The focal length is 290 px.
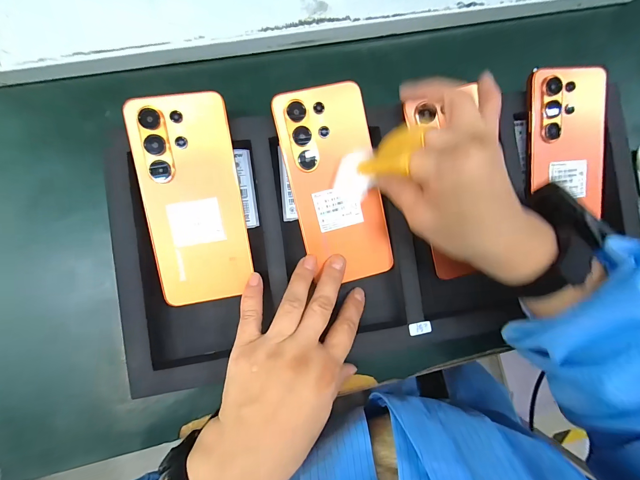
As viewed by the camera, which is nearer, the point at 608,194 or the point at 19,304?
the point at 19,304

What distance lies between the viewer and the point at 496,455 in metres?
0.19

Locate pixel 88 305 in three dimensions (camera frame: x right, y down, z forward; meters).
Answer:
(-0.211, 0.060, 0.268)

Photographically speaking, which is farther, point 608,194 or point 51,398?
point 608,194

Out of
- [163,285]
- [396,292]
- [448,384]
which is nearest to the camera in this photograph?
[163,285]

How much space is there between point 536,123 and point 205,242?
1.051ft

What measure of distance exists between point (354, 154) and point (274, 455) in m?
0.22

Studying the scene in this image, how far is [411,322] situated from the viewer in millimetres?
261

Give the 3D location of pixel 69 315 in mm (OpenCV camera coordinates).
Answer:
(-226, 68, 264)

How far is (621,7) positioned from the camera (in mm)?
330

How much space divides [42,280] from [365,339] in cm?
30.0

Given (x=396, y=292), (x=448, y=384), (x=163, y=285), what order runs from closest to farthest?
1. (x=163, y=285)
2. (x=396, y=292)
3. (x=448, y=384)

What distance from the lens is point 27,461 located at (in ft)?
0.82

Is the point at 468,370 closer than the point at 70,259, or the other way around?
the point at 70,259

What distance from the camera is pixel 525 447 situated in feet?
0.66

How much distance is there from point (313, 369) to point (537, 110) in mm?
301

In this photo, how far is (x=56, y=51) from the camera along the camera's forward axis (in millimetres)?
250

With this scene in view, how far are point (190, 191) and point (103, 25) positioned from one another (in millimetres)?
168

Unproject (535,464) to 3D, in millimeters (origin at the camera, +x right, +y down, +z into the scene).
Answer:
(139, 144, 189)

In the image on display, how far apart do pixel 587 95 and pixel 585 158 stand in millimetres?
58

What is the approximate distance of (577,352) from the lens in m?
0.20

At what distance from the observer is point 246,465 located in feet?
0.60

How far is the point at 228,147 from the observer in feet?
0.79
